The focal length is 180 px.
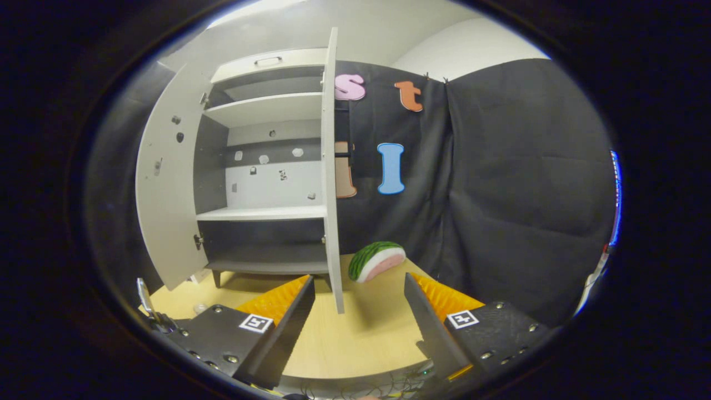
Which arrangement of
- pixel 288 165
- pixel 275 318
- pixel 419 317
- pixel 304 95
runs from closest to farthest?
1. pixel 275 318
2. pixel 419 317
3. pixel 304 95
4. pixel 288 165

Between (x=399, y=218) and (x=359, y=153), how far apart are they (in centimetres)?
44.3

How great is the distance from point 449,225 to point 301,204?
894 millimetres

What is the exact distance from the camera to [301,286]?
0.126m

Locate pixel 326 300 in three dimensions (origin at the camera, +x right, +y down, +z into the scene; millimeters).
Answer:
(-111, 410, 574)

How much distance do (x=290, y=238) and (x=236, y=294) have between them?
0.410m

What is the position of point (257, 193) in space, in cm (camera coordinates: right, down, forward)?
(-42.5, -5.3, 68.4)

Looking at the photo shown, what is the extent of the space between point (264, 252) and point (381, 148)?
78.2cm

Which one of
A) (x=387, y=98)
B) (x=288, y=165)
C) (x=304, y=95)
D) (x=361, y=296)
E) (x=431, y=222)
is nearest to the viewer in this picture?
(x=304, y=95)

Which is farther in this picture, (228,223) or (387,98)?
(387,98)

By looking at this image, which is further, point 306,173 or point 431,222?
point 431,222

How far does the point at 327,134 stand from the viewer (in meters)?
0.258

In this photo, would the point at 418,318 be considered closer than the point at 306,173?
Yes

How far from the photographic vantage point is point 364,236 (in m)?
0.931

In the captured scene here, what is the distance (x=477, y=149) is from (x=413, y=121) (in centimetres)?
41.6

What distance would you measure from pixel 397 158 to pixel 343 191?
0.348 metres

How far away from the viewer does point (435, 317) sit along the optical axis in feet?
0.246

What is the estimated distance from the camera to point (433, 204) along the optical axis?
0.988 metres

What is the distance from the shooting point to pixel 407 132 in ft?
2.880

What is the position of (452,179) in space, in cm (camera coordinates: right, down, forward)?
(59.6, -17.3, 97.3)

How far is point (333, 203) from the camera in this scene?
11.19 inches

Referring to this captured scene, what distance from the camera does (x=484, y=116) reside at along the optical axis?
0.701m

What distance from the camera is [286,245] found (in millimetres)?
737
